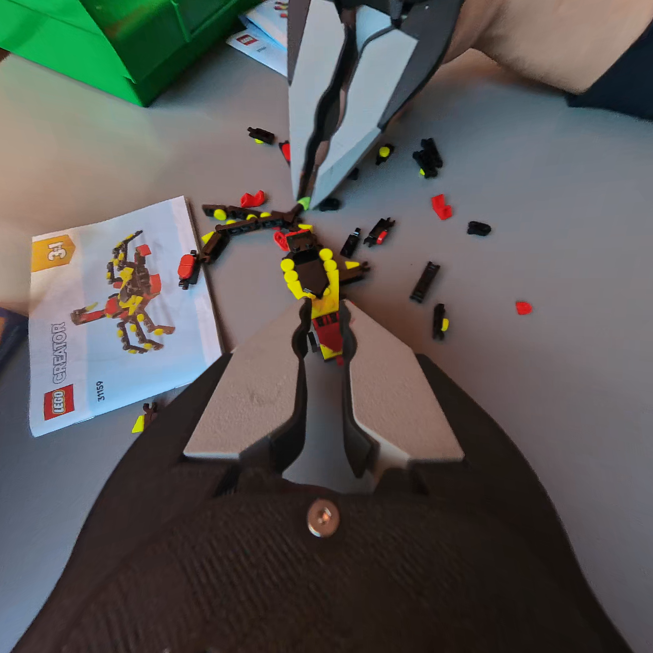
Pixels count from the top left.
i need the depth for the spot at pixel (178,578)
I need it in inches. 1.7
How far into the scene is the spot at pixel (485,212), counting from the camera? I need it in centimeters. 20.3
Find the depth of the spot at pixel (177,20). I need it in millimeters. 209
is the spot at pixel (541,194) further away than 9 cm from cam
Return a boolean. True
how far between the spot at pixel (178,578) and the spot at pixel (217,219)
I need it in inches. 7.8
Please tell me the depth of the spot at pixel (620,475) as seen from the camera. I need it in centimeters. 14.6
